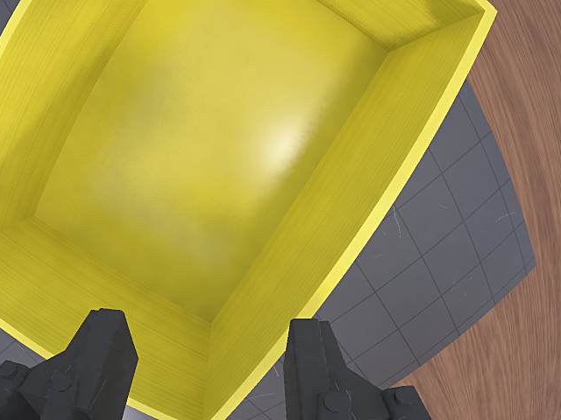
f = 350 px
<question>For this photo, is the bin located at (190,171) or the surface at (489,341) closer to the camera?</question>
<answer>The bin located at (190,171)</answer>
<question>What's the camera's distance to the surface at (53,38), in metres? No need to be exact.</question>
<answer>0.10 m</answer>
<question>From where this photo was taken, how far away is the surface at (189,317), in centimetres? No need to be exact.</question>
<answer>19 cm</answer>
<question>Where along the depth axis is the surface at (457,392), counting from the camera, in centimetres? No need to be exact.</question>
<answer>25 cm</answer>
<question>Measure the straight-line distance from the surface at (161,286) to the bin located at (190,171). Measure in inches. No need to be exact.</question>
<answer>3 in</answer>
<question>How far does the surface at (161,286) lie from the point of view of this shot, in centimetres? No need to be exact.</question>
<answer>19 cm</answer>
